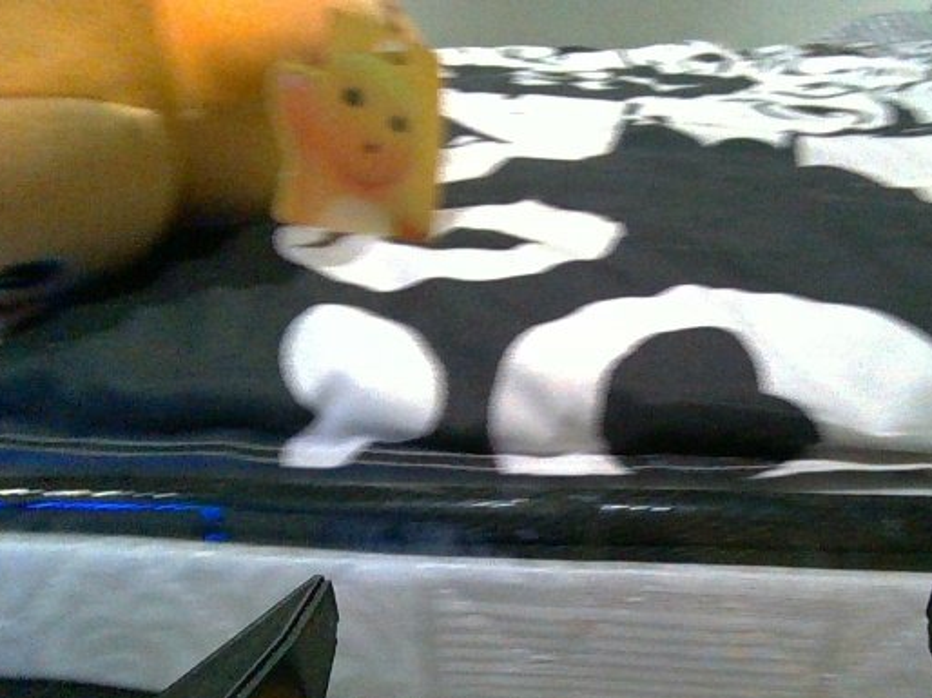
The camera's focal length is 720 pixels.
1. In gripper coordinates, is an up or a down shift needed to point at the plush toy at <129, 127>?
Up.
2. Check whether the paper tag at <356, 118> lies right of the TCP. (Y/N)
N
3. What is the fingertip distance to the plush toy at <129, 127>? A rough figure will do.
approx 21 centimetres
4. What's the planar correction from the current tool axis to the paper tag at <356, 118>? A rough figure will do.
Left 8 centimetres / up 4 centimetres.
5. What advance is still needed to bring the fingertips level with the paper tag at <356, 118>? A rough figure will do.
19 centimetres.
